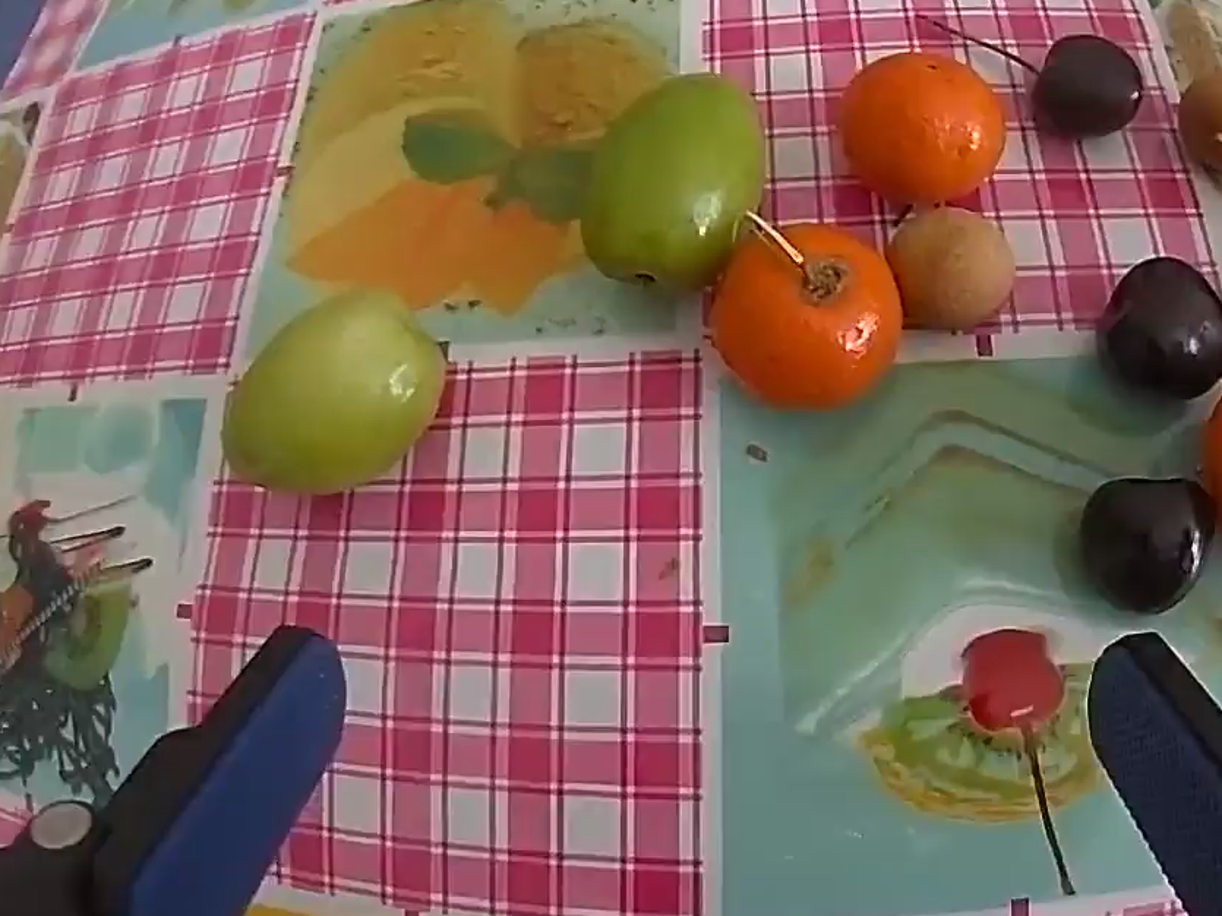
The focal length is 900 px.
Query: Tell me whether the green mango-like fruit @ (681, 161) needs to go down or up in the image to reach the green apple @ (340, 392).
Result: down
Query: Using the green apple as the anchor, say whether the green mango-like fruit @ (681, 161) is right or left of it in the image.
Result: right
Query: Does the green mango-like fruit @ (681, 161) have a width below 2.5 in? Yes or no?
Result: Yes.
